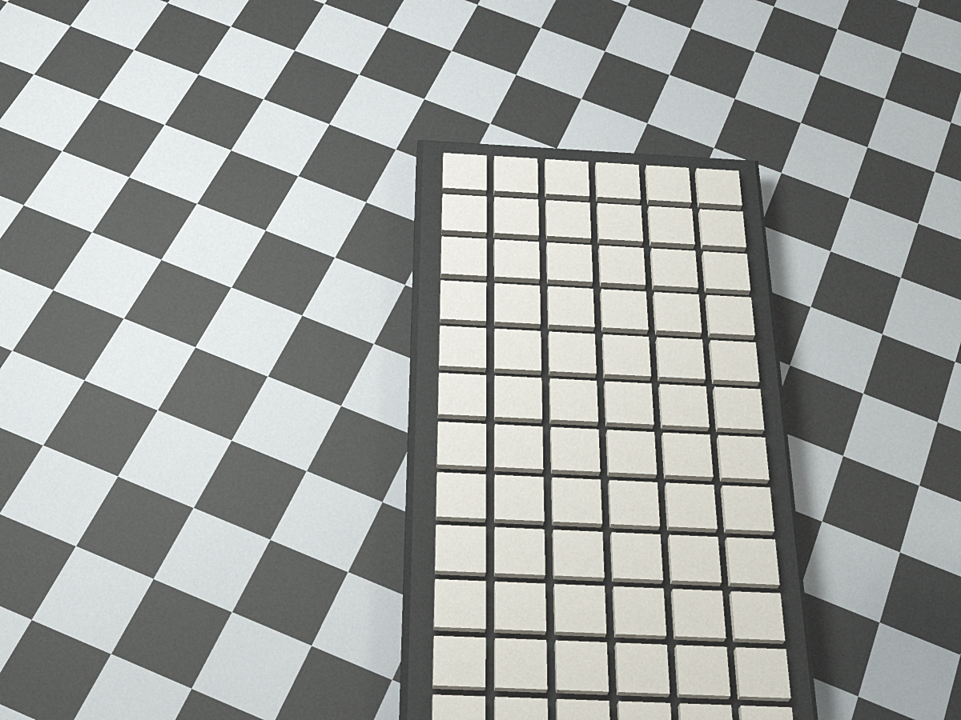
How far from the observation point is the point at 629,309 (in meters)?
0.578

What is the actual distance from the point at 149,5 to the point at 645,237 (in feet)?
0.728

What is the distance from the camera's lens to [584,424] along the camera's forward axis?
554mm

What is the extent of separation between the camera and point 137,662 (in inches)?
20.15

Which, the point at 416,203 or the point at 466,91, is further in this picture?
the point at 466,91

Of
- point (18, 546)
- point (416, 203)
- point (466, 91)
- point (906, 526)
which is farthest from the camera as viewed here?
point (466, 91)

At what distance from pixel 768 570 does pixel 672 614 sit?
36mm

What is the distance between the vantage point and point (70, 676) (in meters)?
0.507

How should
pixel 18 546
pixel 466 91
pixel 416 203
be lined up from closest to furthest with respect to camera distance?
pixel 18 546 → pixel 416 203 → pixel 466 91

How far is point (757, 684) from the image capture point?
50.9 centimetres

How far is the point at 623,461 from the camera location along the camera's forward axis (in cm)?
54.6

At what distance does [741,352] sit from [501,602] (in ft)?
0.424

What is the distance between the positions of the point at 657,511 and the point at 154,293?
0.195m

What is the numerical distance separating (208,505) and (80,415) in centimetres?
5.6

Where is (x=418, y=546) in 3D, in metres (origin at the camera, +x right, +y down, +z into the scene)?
(-0.020, 0.060, 0.526)

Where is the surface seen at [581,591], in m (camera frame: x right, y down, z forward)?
(0.032, 0.074, 0.520)

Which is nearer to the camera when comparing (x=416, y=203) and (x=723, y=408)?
(x=723, y=408)

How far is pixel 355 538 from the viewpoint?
54.1 centimetres

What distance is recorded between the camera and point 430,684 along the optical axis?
1.648ft

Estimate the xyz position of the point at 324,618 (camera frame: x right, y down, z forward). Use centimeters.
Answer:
(-5.0, 8.3, 52.5)

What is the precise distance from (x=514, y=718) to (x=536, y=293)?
0.155 meters

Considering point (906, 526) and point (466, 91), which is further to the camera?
point (466, 91)

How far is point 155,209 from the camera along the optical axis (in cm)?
60.2
